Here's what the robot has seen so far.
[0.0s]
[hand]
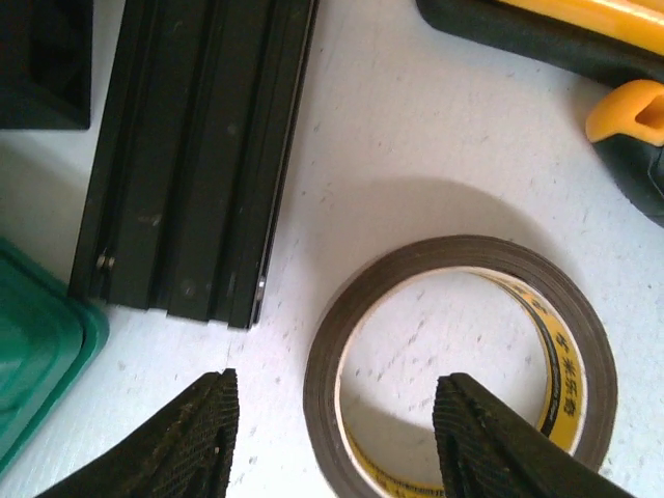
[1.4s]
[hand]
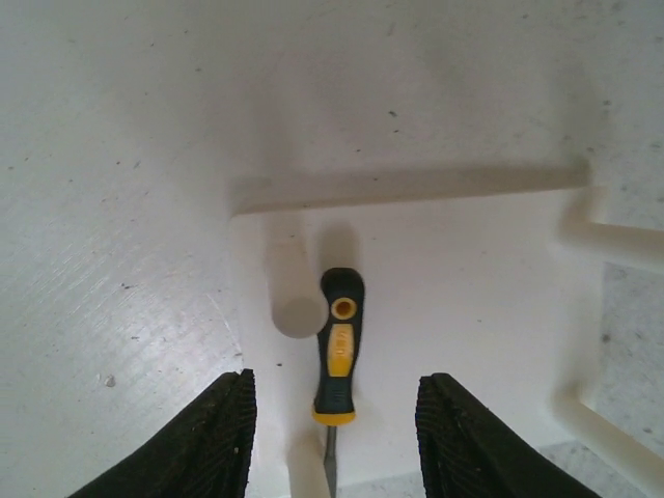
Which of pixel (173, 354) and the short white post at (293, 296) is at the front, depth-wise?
The short white post at (293, 296)
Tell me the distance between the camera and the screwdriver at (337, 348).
Approximately 5.5 in
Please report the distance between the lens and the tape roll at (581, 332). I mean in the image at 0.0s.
Approximately 5.2 in
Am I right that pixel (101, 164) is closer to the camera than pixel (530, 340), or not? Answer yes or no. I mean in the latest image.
Yes
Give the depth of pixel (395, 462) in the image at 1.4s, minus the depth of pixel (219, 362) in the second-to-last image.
1.3 in
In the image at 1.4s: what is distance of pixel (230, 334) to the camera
Approximately 6.5 in
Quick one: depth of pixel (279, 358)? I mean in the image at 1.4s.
Approximately 6.4 in
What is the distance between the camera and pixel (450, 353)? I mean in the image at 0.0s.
Approximately 5.9 in
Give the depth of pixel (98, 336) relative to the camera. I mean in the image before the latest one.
Approximately 5.2 in
